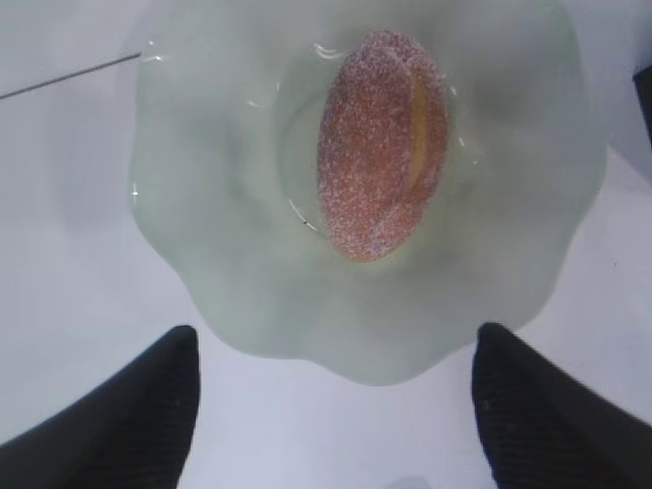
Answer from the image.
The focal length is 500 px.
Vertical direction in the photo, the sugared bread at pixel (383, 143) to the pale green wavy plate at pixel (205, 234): down.
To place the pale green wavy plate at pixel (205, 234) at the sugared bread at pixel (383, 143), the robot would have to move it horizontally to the right in the image.
